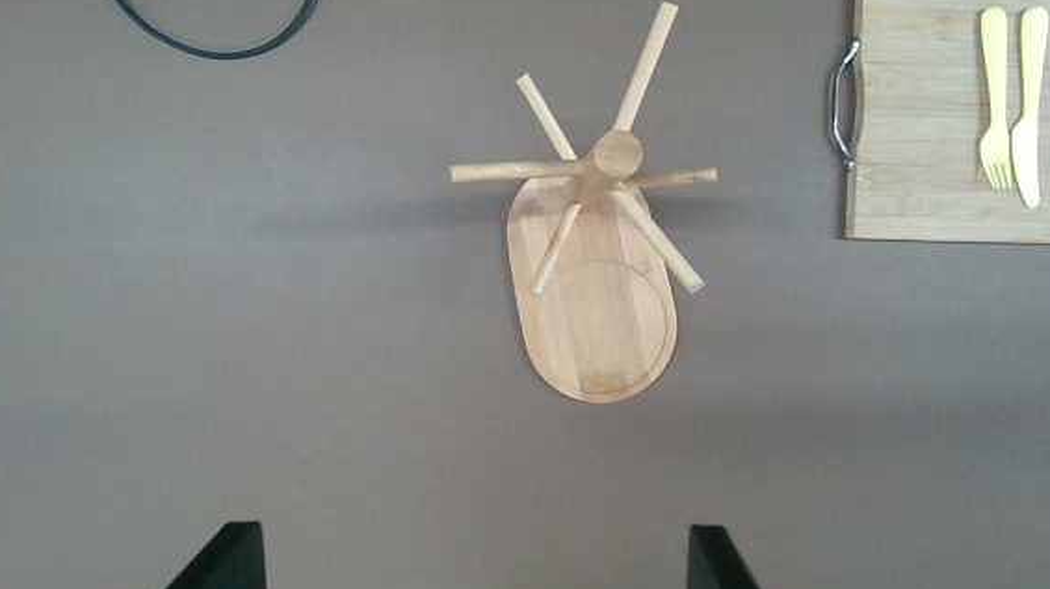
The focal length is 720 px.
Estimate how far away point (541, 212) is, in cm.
64.2
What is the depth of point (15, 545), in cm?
66.0
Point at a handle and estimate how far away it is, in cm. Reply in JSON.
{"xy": [991, 17], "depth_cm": 62.6}
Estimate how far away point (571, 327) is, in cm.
64.7
